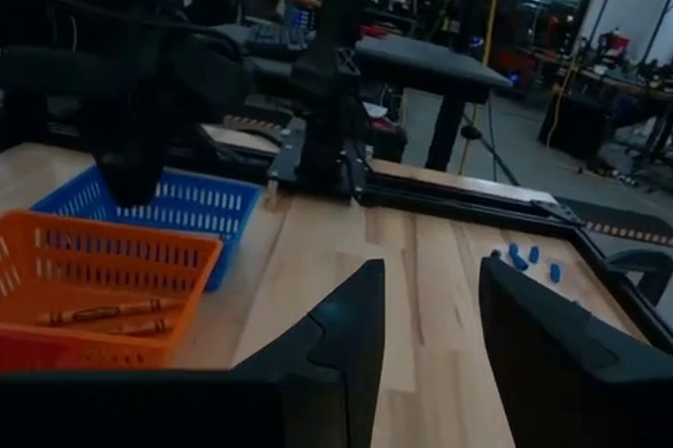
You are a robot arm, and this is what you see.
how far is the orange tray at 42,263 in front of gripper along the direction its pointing 19.6 centimeters
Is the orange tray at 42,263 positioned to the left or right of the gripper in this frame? left
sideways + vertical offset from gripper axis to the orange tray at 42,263 26.9 centimeters to the left, 10.3 centimeters down
